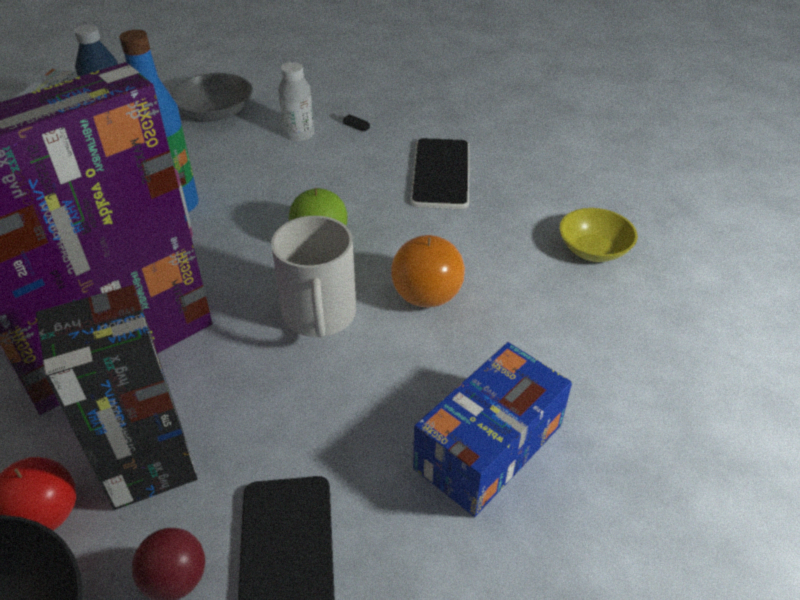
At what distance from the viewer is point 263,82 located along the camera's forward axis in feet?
4.029

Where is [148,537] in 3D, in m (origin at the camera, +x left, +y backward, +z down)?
(0.200, -0.592, 0.189)

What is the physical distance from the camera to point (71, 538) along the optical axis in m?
0.645

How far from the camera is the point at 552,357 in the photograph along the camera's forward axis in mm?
796

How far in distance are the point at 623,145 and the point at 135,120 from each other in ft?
2.377

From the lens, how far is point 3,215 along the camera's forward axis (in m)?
0.602

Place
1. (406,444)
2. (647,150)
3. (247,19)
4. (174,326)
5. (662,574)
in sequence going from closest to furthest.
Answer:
(662,574) → (406,444) → (174,326) → (647,150) → (247,19)

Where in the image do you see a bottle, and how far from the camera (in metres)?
[295, 103], 1.057 metres

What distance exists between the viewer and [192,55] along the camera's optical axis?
1.297 metres

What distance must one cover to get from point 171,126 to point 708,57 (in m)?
0.932

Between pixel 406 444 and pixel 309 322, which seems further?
pixel 309 322

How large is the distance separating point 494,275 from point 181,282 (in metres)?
0.360

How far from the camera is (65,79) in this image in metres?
1.088

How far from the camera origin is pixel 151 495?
67.2cm

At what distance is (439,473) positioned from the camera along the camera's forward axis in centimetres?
66.3

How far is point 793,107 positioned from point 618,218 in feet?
1.551

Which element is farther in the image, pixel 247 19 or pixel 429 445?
pixel 247 19

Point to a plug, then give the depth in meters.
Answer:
(353, 121), 1.119 meters

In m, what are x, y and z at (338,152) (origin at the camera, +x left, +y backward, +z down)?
(0.089, -1.079, -0.214)
